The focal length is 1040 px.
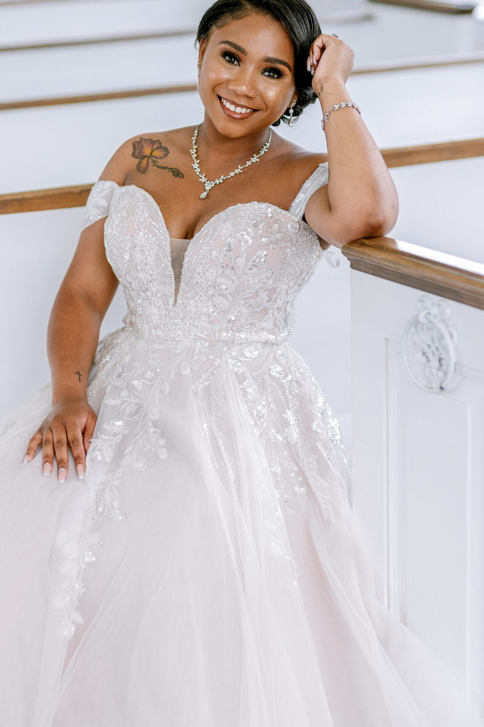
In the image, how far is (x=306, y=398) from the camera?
176cm

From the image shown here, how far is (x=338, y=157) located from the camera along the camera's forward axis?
1.60 meters

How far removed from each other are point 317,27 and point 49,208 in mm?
691

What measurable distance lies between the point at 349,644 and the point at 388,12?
12.6ft

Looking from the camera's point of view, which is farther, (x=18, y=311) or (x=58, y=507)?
(x=18, y=311)

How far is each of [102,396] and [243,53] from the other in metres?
0.63

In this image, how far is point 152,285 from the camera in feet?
5.88

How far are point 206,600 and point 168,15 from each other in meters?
3.99

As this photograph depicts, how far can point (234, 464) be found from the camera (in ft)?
5.26

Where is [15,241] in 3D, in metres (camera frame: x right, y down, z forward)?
(-0.47, -0.26, 2.15)

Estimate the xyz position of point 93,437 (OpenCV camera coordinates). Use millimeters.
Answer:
(-241, 120, 1667)

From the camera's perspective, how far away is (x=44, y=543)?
4.85 feet

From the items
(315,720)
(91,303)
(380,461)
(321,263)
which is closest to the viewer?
(315,720)

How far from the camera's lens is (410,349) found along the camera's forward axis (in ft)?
5.00

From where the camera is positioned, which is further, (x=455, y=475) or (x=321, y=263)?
(x=321, y=263)

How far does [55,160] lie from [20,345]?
776 millimetres

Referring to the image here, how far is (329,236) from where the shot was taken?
65.5 inches

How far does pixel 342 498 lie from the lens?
1.64 metres

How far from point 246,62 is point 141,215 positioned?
316 mm

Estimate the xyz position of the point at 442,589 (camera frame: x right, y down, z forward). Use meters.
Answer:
(0.29, 0.33, 1.52)

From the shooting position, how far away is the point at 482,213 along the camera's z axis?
240cm

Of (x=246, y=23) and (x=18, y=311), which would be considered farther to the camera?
(x=18, y=311)

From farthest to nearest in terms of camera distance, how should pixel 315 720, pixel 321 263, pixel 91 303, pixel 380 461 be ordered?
pixel 321 263
pixel 91 303
pixel 380 461
pixel 315 720
